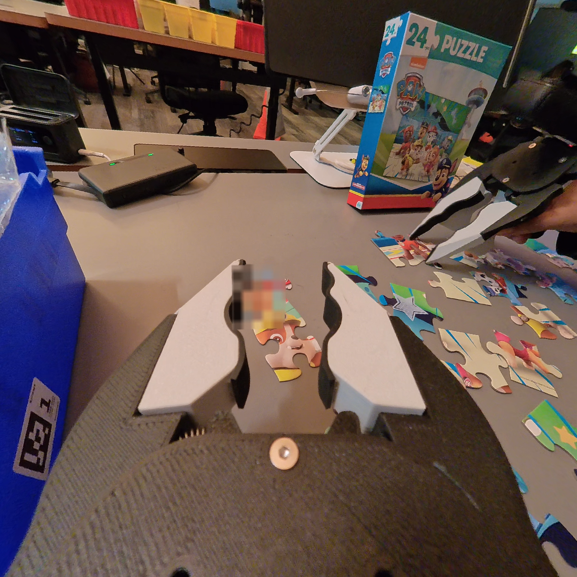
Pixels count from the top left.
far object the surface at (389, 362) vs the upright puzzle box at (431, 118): the upright puzzle box at (431, 118)
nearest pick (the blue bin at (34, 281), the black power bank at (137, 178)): the blue bin
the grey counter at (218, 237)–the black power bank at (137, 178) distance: 0.128 m
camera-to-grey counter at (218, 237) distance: 0.286 m
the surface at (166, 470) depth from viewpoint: 0.047 m
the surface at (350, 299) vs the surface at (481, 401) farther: the surface at (481, 401)
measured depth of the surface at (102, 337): 0.181 m
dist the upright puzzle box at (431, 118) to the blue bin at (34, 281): 0.456 m
